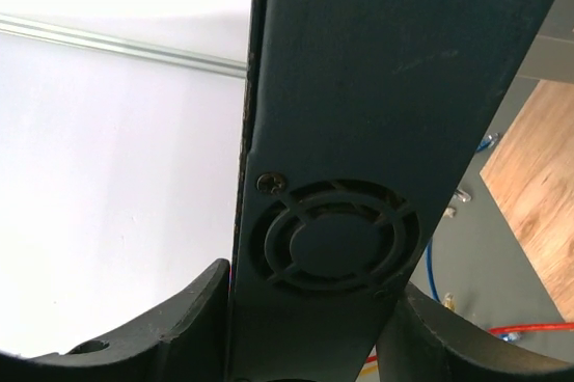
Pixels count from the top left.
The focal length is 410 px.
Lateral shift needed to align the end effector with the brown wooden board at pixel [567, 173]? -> right by 0.237 m
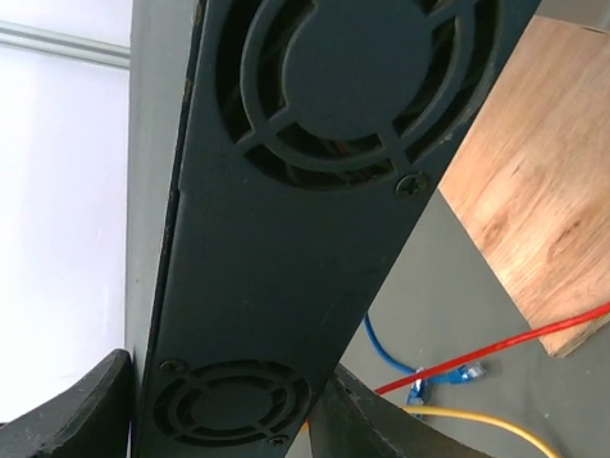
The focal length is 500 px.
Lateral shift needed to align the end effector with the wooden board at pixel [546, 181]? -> right by 0.228 m
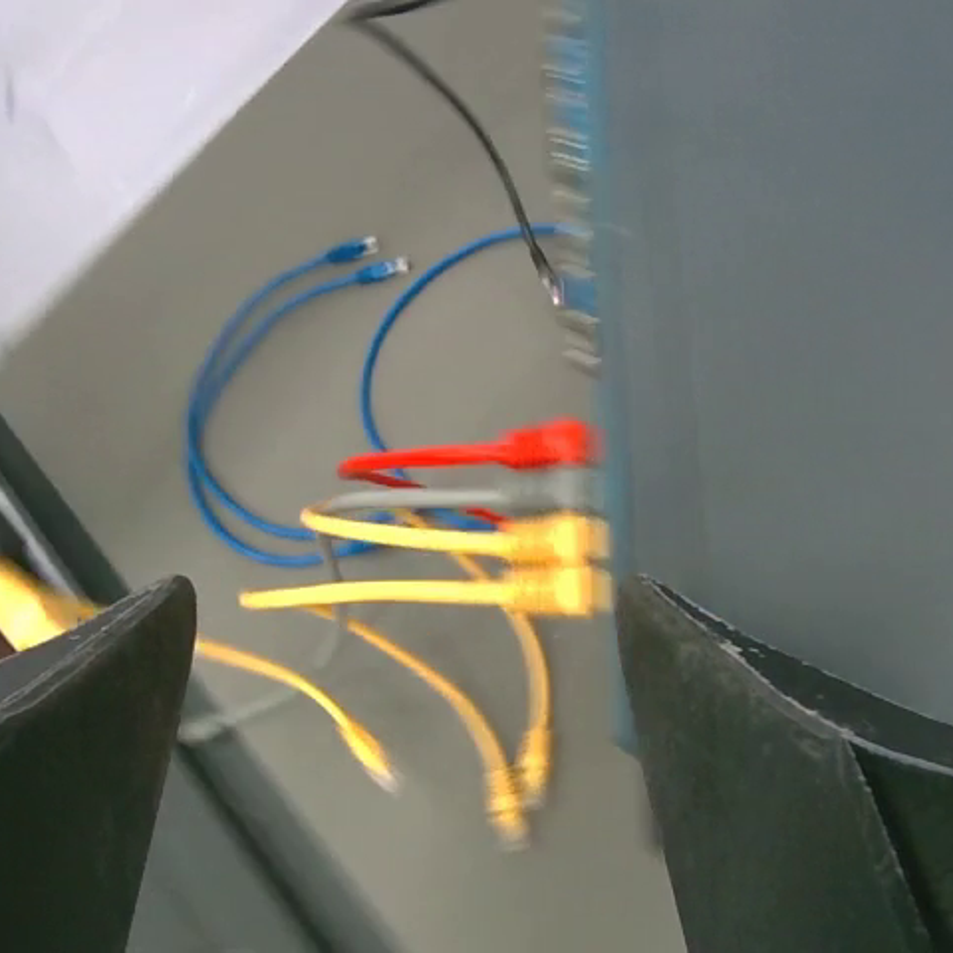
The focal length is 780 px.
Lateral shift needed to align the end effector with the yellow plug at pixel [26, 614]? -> left by 0.105 m
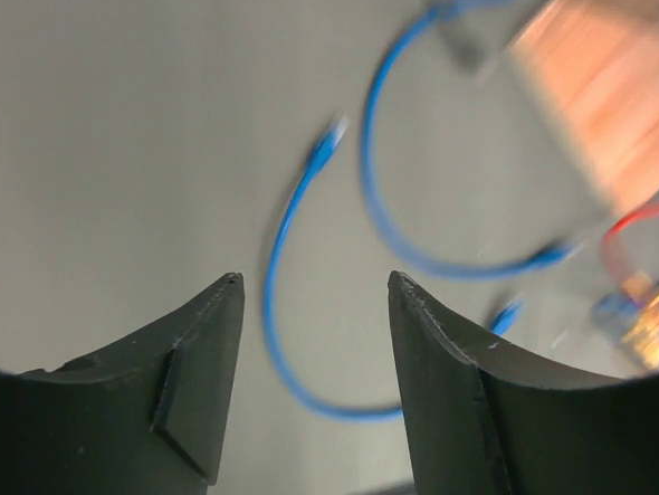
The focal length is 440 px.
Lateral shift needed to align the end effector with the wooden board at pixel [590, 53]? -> right by 0.235 m
